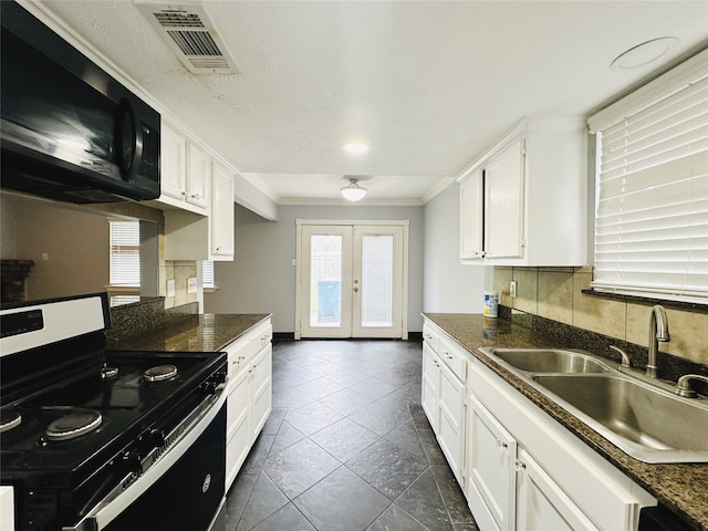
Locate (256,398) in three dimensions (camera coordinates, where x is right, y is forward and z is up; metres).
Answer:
(-0.69, 2.28, -0.94)

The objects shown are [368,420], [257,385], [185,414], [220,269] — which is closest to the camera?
[185,414]

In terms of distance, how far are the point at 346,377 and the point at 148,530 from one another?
2.88m

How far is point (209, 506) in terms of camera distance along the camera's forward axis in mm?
1439

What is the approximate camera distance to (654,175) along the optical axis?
1.44 metres

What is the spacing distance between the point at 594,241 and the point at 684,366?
749 mm

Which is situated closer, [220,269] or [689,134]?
[689,134]

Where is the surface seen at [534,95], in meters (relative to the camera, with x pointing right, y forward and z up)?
(0.87, 1.55, 0.81)

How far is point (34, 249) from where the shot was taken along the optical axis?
1.31 m

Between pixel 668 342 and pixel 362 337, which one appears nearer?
pixel 668 342

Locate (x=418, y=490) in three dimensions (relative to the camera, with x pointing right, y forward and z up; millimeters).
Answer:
(387, 1933, -1348)

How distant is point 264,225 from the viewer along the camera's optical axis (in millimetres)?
5559

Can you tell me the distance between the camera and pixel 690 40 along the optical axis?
46.3 inches

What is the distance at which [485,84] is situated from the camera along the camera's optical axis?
1460 millimetres

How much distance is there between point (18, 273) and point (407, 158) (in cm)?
229

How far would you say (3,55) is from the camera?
0.85 m

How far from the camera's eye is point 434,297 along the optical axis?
4.86 metres

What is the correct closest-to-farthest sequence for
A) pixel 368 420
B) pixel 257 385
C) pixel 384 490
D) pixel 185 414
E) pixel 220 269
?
pixel 185 414 → pixel 384 490 → pixel 257 385 → pixel 368 420 → pixel 220 269

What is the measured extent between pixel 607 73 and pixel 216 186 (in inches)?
94.8

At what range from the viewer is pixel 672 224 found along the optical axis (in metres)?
1.34

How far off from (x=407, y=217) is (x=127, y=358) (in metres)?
4.70

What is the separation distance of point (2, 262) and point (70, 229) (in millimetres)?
338

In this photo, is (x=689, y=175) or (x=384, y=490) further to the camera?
(x=384, y=490)
